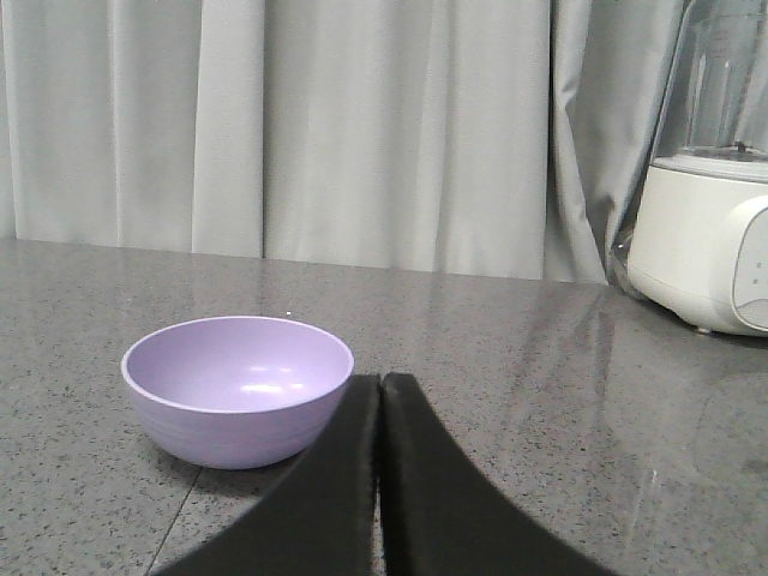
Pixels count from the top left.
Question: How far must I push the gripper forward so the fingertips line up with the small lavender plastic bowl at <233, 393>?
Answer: About 24.8 cm.

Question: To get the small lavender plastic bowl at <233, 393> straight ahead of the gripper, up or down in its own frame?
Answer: Down.

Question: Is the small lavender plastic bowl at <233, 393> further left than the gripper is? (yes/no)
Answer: Yes.

